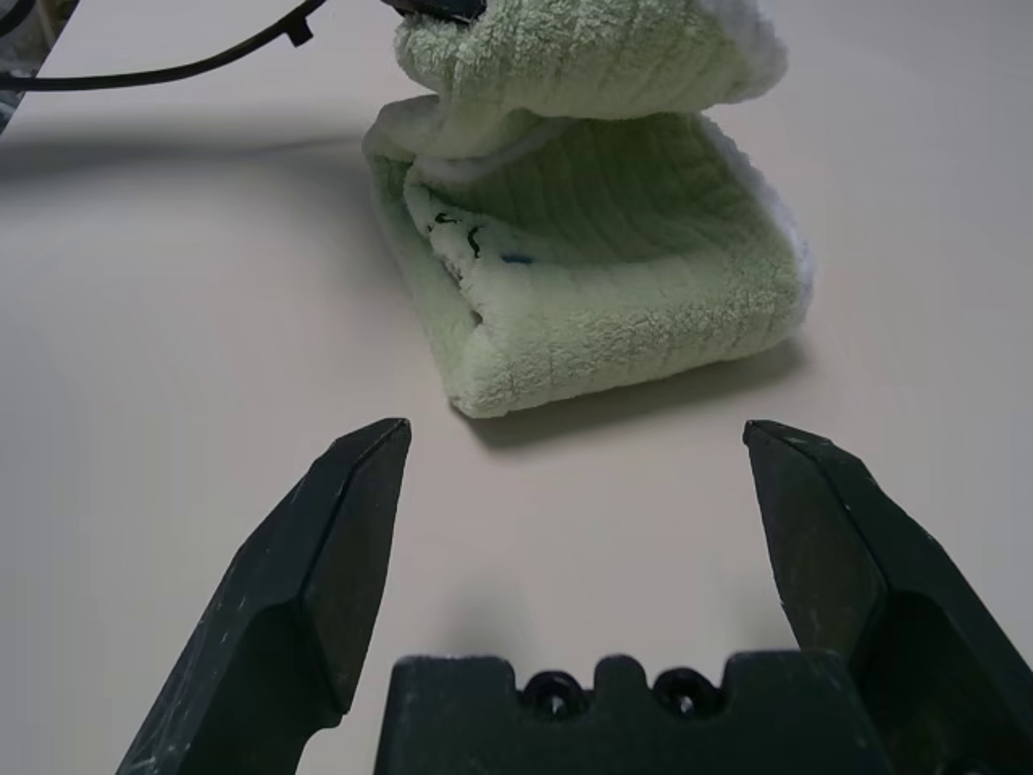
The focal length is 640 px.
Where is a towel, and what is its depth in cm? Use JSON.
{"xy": [614, 291], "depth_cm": 19.7}
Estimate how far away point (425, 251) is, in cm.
23.8
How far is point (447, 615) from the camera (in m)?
0.16
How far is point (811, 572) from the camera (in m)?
0.09
